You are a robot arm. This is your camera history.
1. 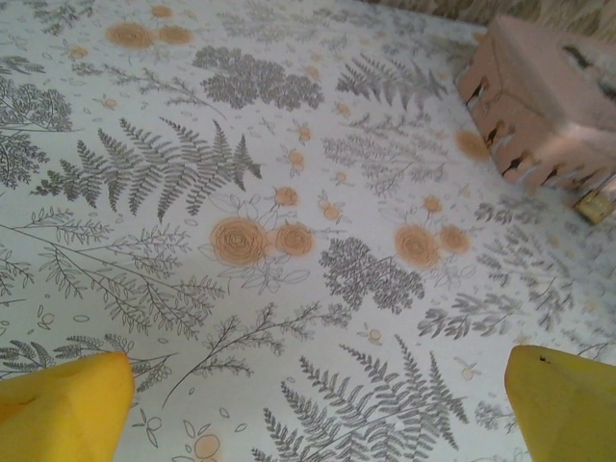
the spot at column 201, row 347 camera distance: 224 mm
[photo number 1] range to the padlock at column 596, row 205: 390 mm
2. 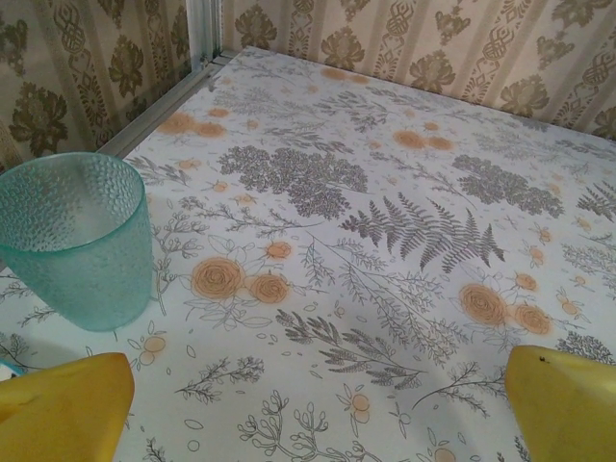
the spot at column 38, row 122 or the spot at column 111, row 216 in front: the spot at column 111, row 216
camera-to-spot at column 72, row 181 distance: 221 mm
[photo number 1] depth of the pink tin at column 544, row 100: 352 mm
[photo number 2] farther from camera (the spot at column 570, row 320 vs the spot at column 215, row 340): the spot at column 570, row 320
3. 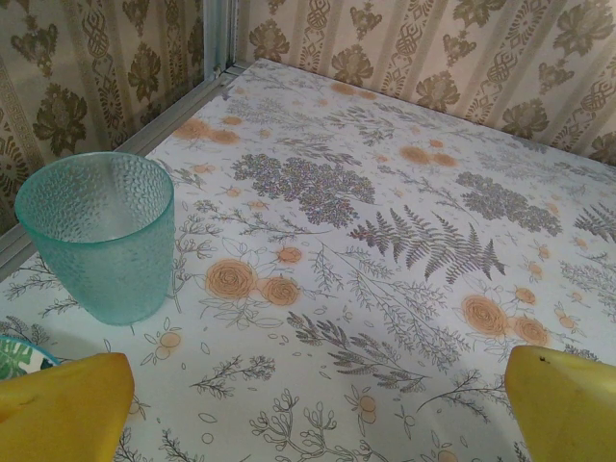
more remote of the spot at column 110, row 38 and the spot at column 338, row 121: the spot at column 338, row 121
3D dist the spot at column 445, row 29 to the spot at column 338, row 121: 210 mm
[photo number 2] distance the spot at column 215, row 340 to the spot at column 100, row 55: 356 mm
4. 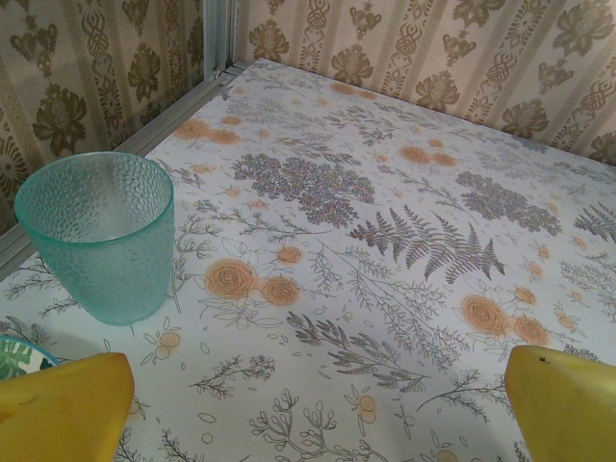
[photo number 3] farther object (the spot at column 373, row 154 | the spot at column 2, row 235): the spot at column 373, row 154
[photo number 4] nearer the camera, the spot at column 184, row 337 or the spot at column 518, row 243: the spot at column 184, row 337
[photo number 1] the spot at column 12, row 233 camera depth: 228 mm
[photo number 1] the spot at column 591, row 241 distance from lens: 387 mm
